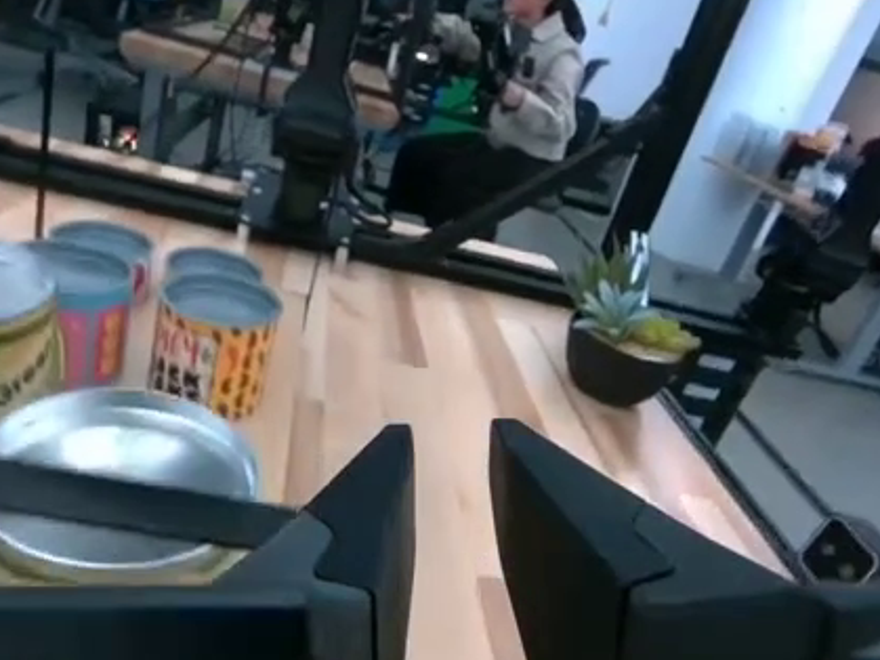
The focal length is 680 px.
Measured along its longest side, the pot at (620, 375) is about 0.086 m.
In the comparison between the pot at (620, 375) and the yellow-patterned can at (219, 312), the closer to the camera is the yellow-patterned can.
